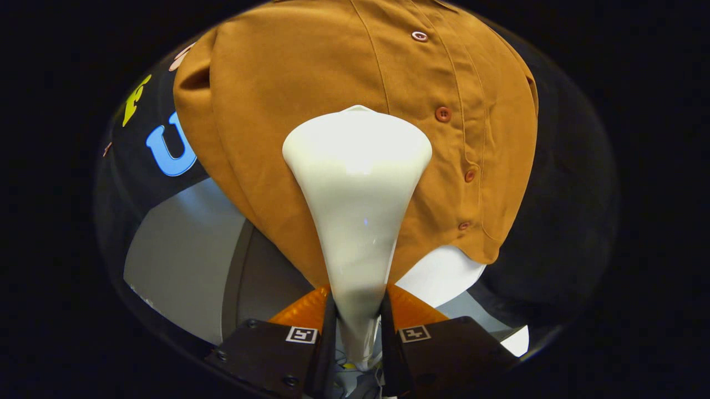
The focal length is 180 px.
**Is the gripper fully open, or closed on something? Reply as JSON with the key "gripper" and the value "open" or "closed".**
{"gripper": "closed"}

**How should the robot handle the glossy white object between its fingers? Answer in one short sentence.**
Hold it firmly but gently so the smooth surface doesn't slip or get scratched.

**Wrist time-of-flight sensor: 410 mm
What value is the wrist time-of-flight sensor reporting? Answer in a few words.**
410 mm

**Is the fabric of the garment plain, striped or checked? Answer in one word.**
Plain

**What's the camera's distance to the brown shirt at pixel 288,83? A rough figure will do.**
Approx. 4 inches.

